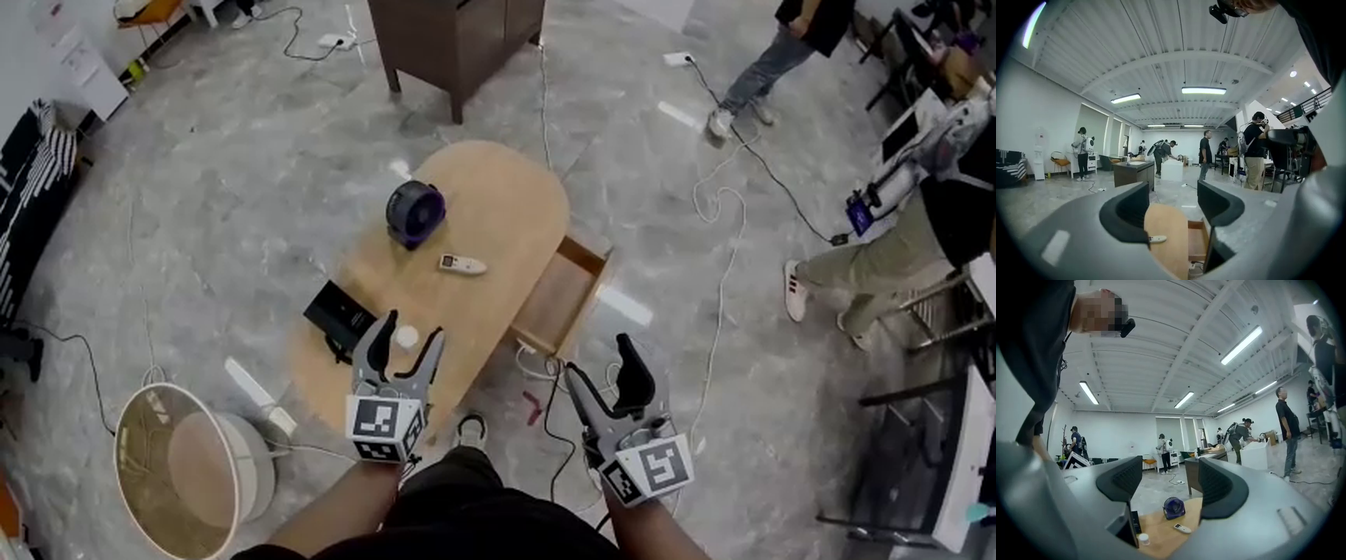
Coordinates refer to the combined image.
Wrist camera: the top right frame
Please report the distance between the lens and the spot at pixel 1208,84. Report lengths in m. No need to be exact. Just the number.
1.9
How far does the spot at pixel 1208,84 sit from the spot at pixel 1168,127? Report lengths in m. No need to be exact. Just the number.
3.1
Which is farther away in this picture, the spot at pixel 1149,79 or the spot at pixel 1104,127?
spot at pixel 1104,127
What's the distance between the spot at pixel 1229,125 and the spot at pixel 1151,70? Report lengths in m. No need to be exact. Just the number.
4.3
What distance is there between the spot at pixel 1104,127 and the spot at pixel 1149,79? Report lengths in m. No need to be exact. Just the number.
3.0
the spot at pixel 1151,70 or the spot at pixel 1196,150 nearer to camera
spot at pixel 1151,70
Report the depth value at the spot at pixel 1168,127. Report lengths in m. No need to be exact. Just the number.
4.7
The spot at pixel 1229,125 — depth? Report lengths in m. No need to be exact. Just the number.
3.8
